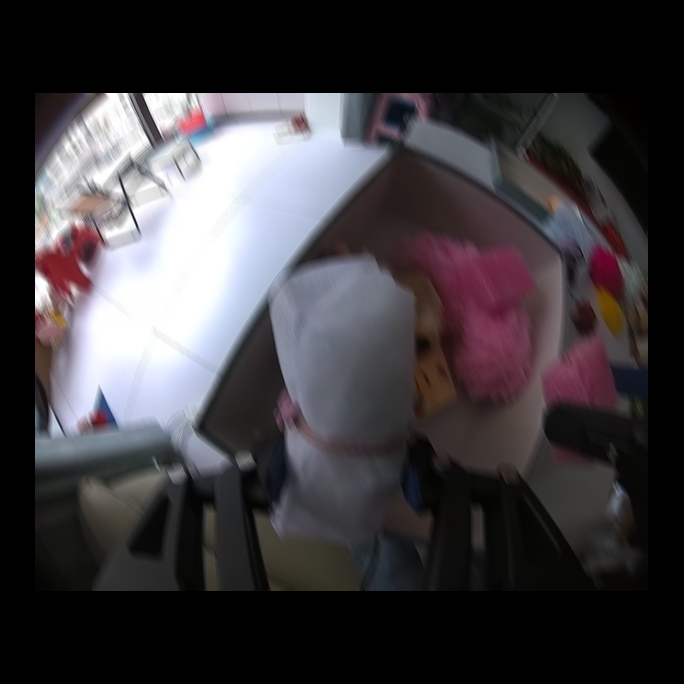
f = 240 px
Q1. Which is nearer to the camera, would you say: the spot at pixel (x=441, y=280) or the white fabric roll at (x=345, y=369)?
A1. white fabric roll at (x=345, y=369)

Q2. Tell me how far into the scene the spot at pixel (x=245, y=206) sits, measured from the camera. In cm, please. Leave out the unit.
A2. 83.0

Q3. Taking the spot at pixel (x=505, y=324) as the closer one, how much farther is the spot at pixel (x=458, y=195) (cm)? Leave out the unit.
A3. 2.4

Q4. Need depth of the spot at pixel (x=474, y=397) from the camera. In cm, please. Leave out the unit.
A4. 17.5

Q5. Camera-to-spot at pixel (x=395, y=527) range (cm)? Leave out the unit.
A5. 10.3

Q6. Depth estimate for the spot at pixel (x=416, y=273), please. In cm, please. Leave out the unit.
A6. 17.9

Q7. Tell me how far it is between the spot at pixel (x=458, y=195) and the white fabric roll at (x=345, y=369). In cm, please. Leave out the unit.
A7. 21.7

